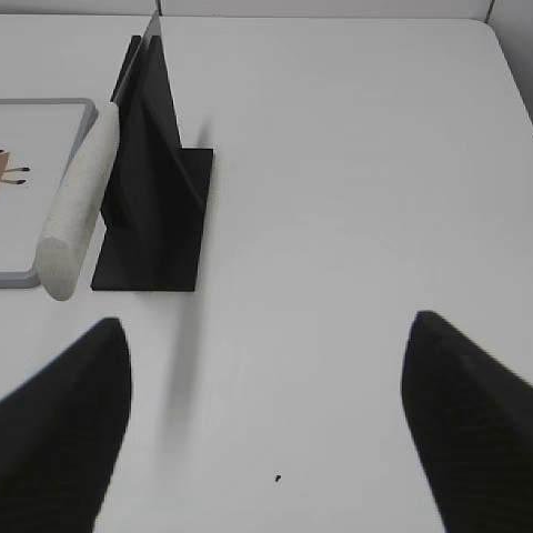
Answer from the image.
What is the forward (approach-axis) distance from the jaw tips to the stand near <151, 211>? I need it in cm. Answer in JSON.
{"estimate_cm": 27.0}
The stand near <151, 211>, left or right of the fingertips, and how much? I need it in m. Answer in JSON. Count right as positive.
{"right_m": -0.080}
